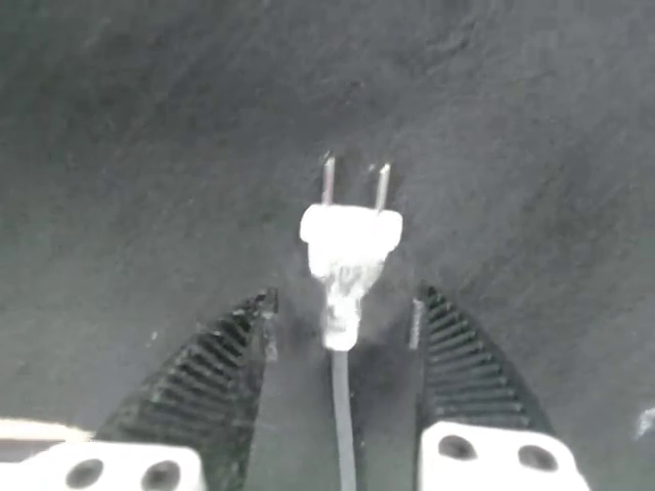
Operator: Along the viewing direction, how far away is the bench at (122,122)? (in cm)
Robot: The depth of the bench at (122,122) is 11.4 cm.
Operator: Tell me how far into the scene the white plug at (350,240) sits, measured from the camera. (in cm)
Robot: Looking through the camera, the white plug at (350,240) is about 12.6 cm away.
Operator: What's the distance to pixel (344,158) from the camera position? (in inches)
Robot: In this image, the depth of pixel (344,158) is roughly 4.7 in.
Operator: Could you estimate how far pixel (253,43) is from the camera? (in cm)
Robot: Pixel (253,43) appears at a camera distance of 10.8 cm.
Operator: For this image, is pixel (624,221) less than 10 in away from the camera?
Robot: Yes.
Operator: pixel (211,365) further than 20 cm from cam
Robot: No.
